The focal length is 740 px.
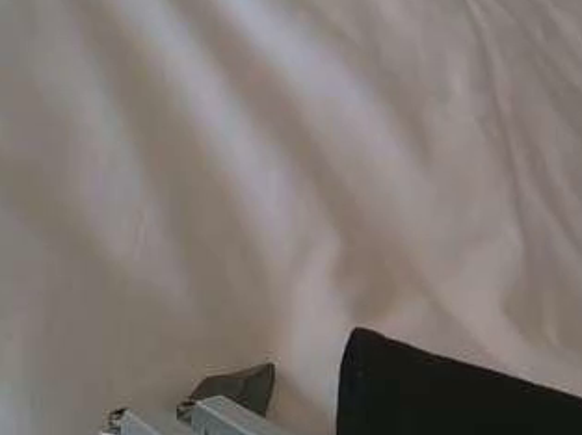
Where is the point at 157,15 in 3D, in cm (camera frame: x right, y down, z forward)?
(-5.1, -7.8, 29.4)

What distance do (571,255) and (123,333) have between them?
0.677ft

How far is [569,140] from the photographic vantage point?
382 mm

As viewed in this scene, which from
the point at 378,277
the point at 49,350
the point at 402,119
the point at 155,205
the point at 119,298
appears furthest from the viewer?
the point at 402,119

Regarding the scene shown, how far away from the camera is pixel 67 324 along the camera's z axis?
0.603 feet

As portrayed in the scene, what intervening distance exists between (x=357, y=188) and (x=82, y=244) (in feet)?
0.37

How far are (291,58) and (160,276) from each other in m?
0.14

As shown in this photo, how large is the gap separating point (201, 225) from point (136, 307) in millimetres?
41

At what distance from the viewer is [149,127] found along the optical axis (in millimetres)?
249

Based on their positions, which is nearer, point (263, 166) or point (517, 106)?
point (263, 166)

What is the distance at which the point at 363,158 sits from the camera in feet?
0.96

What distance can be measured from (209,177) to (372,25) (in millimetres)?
159

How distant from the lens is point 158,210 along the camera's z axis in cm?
22.5

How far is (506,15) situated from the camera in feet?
1.54

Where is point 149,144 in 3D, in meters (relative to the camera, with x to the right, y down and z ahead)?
(-0.044, -0.024, 0.244)

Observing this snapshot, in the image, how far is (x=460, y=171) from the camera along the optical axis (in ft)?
1.01

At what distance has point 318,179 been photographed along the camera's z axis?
273 millimetres

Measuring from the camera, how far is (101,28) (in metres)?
0.27

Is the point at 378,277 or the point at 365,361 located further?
the point at 378,277

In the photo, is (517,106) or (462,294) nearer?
(462,294)

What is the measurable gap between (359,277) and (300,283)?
2.5cm

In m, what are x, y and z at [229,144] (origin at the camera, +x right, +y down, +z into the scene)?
(-0.021, -0.026, 0.264)

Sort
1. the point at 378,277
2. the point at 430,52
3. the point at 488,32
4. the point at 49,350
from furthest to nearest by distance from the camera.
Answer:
the point at 488,32
the point at 430,52
the point at 378,277
the point at 49,350
